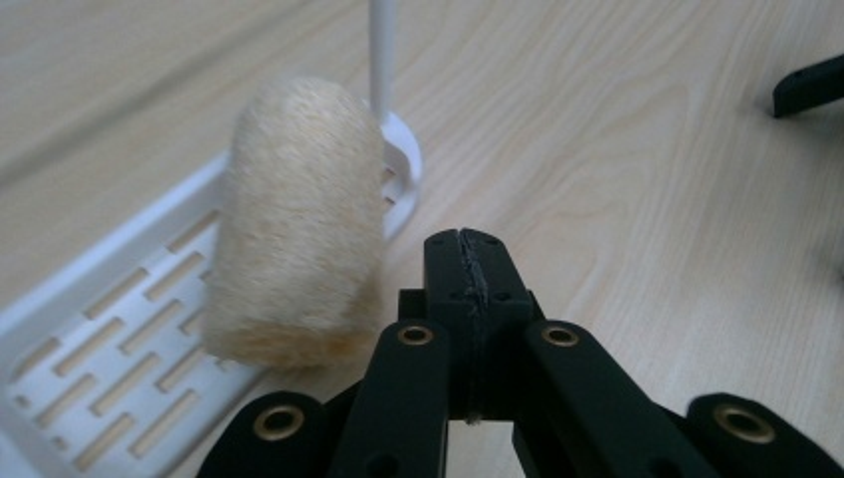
Please tell me the depth of the white slotted tray seen at (90, 329) as seen from the camera. Report lengths in centimetres. Answer: Around 13.9 cm.
Not the length, the width: how wide is the cream fuzzy roll? Report lengths in centimetres. Answer: About 4.7 cm.
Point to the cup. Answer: The camera can't see the cup from here.
